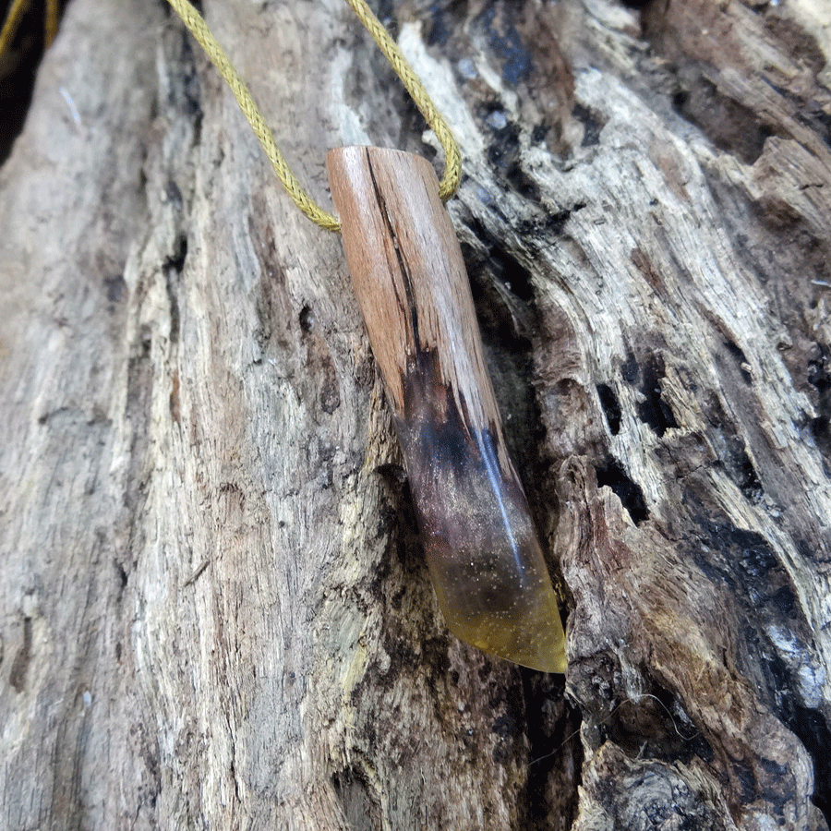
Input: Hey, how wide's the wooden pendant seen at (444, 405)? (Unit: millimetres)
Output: 11
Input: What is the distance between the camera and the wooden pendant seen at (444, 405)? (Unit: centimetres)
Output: 10
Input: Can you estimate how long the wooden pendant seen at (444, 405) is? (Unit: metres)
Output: 0.06
